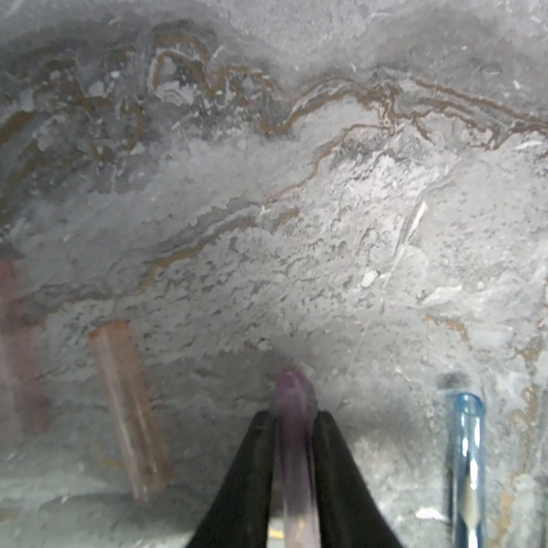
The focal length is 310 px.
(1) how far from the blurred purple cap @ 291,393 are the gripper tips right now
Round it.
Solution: 0.01 meters
